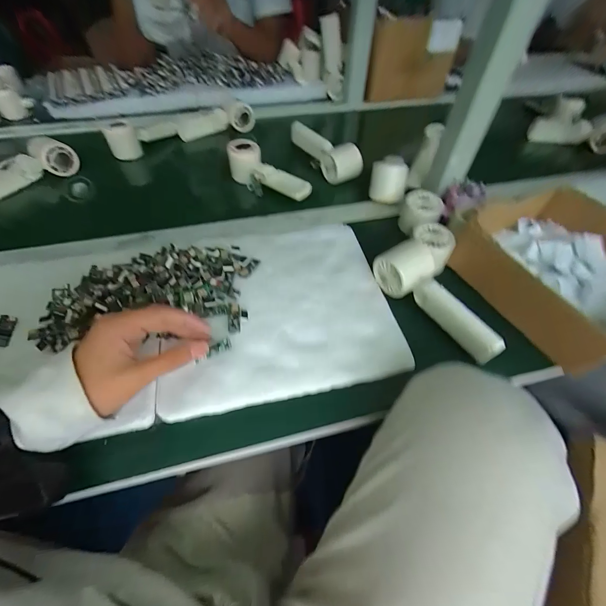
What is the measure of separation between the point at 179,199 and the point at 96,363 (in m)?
0.64

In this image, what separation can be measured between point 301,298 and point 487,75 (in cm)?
34.1

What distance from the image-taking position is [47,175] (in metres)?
0.53

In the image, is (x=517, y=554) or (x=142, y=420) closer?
(x=517, y=554)

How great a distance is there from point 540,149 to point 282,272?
0.69 metres

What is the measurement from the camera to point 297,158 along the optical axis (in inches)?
24.33

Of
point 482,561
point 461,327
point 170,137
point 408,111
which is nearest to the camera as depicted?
point 482,561

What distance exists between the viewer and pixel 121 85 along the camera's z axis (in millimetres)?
729

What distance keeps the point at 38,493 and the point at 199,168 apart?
68.9cm

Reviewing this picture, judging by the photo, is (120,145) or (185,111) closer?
(120,145)

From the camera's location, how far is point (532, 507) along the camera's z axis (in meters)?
0.20

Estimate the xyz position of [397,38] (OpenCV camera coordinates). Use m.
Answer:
(0.215, -0.600, 0.674)

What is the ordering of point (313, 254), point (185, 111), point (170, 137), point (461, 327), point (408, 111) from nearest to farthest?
point (461, 327) → point (313, 254) → point (170, 137) → point (185, 111) → point (408, 111)

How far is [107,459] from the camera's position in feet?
0.84

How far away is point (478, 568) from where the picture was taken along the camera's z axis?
186 millimetres

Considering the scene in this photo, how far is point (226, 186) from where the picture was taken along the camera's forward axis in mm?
768

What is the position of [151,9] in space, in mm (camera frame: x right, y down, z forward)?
(-287, -553, 561)

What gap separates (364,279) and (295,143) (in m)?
0.37

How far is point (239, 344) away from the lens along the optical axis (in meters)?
0.33

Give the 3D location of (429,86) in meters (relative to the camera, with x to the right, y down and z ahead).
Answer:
(0.348, -0.596, 0.818)

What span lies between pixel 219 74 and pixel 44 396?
2.662 ft

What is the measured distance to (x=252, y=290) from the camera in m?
0.38

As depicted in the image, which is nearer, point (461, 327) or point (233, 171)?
point (461, 327)
